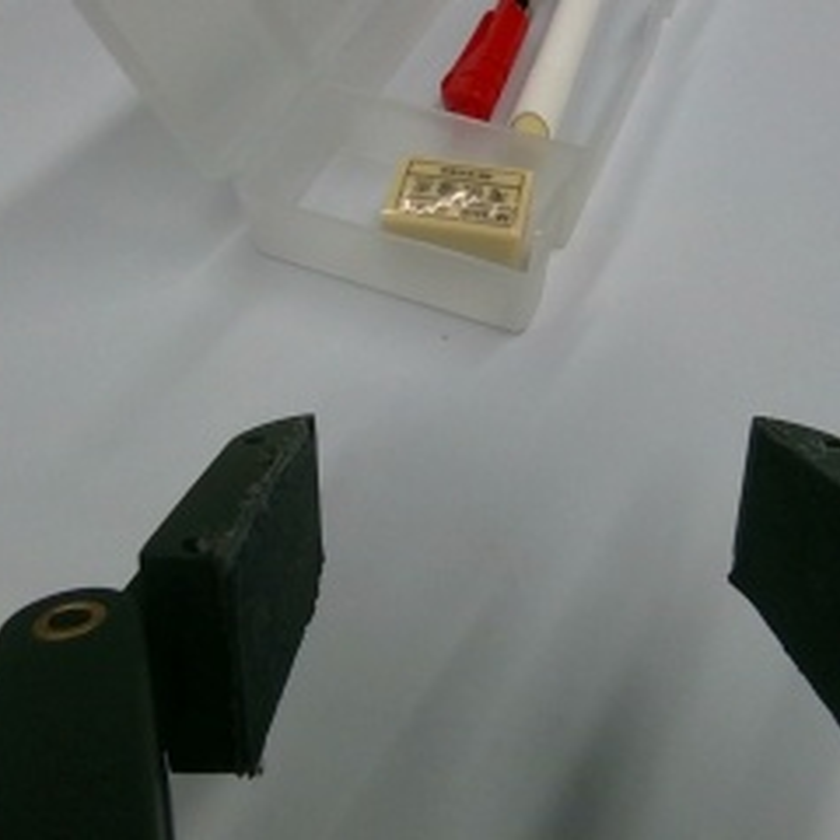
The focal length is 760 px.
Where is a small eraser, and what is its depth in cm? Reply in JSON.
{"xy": [456, 204], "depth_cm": 17.1}
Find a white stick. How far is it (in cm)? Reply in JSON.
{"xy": [561, 54], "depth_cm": 20.5}
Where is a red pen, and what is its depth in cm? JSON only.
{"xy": [474, 82], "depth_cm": 20.0}
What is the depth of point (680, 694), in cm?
12.8
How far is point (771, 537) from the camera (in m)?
0.089
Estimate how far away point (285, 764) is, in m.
0.123
